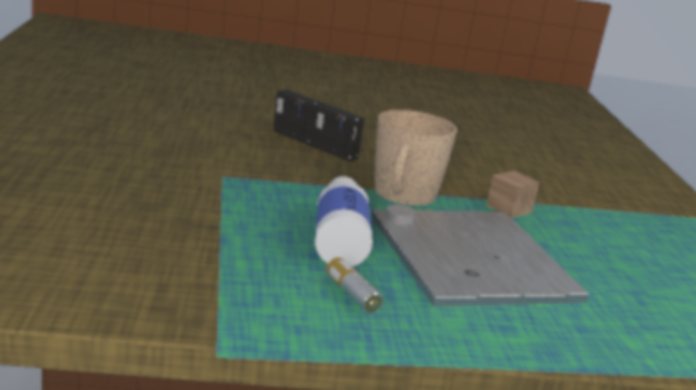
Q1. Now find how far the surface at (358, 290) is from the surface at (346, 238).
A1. Approximately 69 millimeters.

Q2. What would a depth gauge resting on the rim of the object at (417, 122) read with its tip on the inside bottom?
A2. Approximately 75 millimeters.

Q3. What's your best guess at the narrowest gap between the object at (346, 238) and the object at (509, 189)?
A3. Approximately 163 millimeters.

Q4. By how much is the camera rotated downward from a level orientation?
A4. Approximately 22 degrees.

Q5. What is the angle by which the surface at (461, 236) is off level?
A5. Approximately 0 degrees.

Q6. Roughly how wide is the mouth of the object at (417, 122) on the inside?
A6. Approximately 79 millimeters.

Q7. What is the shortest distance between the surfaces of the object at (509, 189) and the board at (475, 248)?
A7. Approximately 12 millimeters.

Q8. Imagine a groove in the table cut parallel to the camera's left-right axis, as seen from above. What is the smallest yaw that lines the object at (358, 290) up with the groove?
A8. Approximately 62 degrees.

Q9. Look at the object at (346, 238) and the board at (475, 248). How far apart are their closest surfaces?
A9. Approximately 19 millimeters.

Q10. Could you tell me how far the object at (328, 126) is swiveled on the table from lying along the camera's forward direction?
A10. Approximately 55 degrees.

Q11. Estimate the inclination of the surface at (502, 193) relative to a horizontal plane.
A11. Approximately 89 degrees.

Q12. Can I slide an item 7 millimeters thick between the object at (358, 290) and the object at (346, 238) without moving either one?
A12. Yes.

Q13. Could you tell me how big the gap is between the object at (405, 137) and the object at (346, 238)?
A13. Approximately 40 millimeters.

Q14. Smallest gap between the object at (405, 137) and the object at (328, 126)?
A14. Approximately 55 millimeters.

